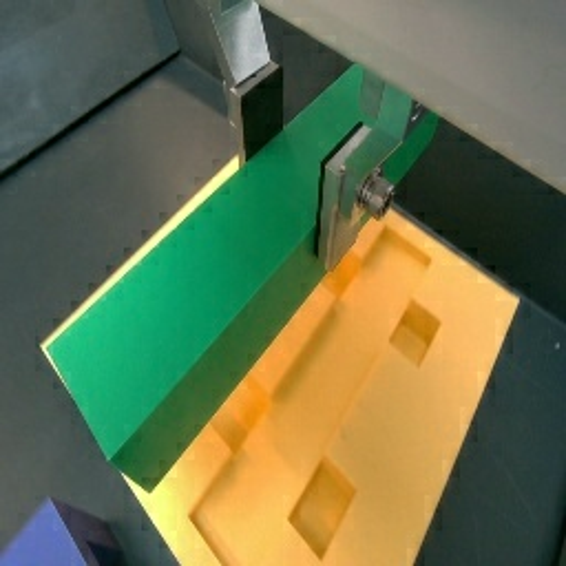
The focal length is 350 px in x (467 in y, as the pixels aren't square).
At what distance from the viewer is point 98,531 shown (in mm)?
203

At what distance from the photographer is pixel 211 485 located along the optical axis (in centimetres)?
19.1

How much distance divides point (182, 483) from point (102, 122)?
14.23 inches

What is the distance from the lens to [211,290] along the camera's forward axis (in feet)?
0.368

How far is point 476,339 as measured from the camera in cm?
22.2

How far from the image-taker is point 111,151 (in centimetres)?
39.2

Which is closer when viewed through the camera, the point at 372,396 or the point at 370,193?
the point at 370,193

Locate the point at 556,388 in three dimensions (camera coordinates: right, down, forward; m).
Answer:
(0.215, 0.061, 0.263)

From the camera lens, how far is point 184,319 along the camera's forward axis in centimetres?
10.7

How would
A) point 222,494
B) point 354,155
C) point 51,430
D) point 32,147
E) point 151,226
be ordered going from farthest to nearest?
point 32,147, point 151,226, point 51,430, point 222,494, point 354,155

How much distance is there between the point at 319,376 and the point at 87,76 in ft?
1.306

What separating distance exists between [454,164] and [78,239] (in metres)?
0.350

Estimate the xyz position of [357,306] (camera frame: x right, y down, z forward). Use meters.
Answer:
(0.057, 0.013, 0.246)

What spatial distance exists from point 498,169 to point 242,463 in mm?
252

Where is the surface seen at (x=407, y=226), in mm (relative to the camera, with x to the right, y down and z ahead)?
(101, -33, 266)

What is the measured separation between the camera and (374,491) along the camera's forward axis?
184 millimetres

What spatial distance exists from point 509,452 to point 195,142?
0.368 m

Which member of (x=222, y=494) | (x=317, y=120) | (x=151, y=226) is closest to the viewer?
(x=317, y=120)

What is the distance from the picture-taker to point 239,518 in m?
0.185

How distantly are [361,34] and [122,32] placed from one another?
1.553ft

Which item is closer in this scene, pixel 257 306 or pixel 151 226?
pixel 257 306

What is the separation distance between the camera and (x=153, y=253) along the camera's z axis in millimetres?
118

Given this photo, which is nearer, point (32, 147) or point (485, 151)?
point (485, 151)
